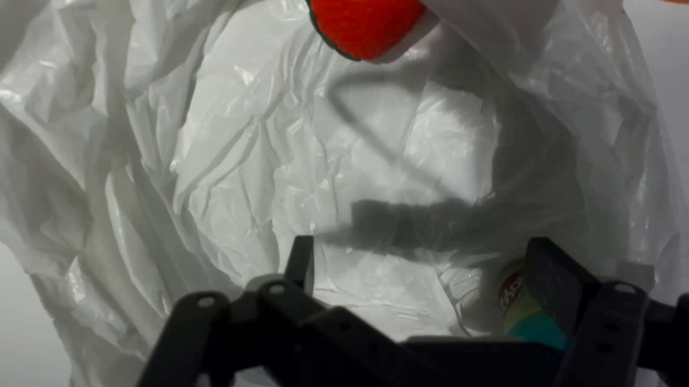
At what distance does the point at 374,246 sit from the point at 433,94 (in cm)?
9.1

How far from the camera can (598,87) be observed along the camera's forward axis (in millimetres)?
119

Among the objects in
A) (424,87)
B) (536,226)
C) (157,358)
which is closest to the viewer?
(157,358)

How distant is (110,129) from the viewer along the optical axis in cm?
18.6

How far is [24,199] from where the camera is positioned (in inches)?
6.34

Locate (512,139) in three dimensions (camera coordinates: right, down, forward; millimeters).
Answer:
(78, -27, 187)

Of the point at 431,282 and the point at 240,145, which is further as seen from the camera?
the point at 431,282

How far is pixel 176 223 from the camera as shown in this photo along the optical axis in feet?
0.740

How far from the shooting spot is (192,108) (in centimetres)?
20.8

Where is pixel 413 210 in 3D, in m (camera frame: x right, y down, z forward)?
(0.036, 0.008, 0.213)

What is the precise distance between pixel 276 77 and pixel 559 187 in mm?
148

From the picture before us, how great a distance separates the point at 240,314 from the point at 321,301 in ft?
0.475

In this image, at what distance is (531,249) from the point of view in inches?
6.09

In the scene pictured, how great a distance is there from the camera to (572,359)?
0.079m

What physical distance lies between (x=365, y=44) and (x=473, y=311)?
16.5 centimetres

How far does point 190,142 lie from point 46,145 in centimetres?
6.4

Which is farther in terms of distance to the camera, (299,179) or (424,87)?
(299,179)

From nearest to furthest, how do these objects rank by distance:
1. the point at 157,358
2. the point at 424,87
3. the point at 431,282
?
the point at 157,358, the point at 424,87, the point at 431,282

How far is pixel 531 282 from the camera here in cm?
15.5

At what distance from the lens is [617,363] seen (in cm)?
8.0

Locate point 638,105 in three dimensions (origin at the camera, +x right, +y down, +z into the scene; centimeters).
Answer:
(8.8, -2.7, 12.0)

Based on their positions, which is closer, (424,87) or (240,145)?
(424,87)
